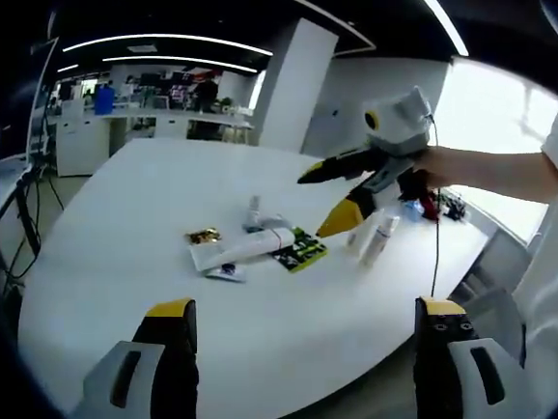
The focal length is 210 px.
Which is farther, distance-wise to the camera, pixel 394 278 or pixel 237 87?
pixel 237 87

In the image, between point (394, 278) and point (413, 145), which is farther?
point (394, 278)

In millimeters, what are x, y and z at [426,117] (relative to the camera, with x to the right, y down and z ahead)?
(164, -108, 170)

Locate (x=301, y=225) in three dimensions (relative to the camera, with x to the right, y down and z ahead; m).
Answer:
(0.054, 0.038, 0.487)

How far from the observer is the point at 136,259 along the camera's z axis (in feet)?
0.855

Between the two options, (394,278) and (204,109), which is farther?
(204,109)

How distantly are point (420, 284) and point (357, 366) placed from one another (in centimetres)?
28.8

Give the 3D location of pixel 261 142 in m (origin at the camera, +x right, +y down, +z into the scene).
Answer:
(-0.267, -0.957, 2.813)

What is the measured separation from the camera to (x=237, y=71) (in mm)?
4895

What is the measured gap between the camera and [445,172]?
18.6 cm

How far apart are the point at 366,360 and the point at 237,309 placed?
7.36 inches

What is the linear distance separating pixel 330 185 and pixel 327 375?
756mm

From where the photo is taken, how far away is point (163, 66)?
366.0 centimetres

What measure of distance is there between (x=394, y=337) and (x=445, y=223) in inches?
41.25

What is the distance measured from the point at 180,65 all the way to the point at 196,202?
5973mm

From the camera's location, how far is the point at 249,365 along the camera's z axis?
17.6 cm

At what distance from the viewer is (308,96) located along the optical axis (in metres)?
2.642

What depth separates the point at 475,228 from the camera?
3.617 feet

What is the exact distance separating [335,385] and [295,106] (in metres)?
3.031

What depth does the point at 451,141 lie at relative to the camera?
154.7cm

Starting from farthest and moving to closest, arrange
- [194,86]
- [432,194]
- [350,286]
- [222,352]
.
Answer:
[194,86] > [432,194] > [350,286] > [222,352]

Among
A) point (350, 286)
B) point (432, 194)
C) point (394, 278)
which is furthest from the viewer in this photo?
point (432, 194)

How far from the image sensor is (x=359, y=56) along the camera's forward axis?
8.433ft
